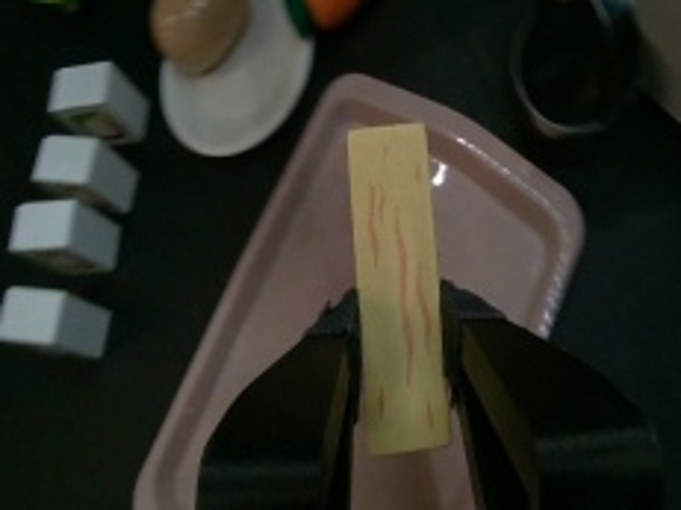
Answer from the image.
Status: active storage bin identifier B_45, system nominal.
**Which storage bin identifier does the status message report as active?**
The status message reports the active storage bin identifier as B_45.

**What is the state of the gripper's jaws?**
The jaws are closed around an object.

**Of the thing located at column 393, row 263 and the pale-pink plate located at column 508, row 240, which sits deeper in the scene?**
pale-pink plate

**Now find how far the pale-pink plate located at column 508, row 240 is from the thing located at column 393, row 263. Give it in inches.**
4.8

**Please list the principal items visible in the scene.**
The scene contains a yellow block with reddish streaks, a pink tray, four white blocks, a white plate, a rounded brown object, an orange and green object, a dark cup-like container and a black gripper.

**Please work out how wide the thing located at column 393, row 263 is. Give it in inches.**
0.9

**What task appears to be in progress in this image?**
The gripper appears to be picking up or placing a yellow block with reddish streaks over a pink tray.

